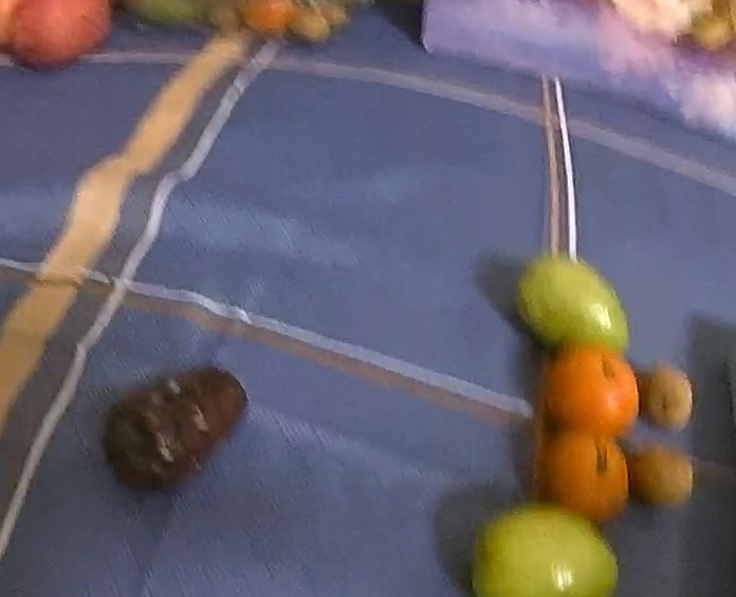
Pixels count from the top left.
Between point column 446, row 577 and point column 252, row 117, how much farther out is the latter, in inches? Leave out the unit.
6.6
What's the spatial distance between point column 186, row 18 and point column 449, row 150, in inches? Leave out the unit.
9.3
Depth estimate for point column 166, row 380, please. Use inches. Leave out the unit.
8.8
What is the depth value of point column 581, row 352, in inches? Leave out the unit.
9.5
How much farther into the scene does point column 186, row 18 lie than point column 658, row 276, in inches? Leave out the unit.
5.5
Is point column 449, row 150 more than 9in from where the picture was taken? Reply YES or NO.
YES
